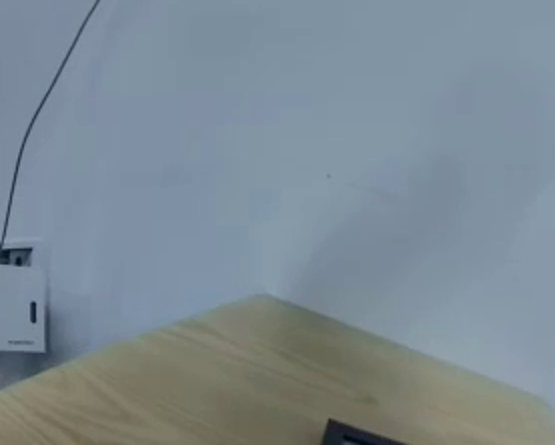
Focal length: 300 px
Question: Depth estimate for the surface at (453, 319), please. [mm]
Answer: Approximately 448 millimetres

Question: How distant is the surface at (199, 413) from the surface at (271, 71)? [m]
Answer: Approximately 0.606 metres

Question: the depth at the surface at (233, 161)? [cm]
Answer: Approximately 62.4 centimetres

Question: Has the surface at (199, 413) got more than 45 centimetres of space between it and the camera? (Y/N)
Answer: N

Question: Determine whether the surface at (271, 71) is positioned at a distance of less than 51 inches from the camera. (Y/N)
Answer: Y

